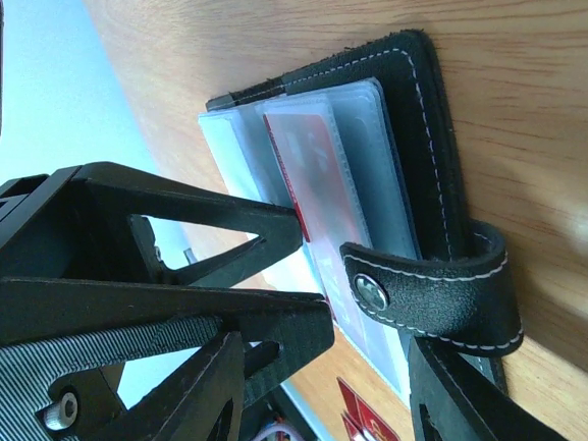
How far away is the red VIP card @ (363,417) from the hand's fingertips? approximately 0.152 meters
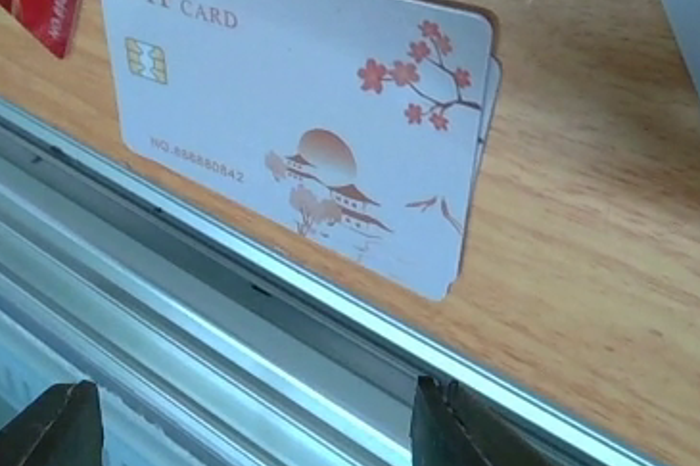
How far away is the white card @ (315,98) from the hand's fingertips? approximately 0.063 meters
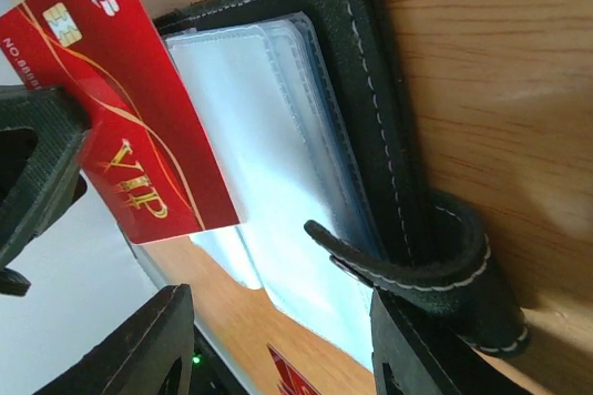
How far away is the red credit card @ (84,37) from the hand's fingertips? approximately 0.090 meters
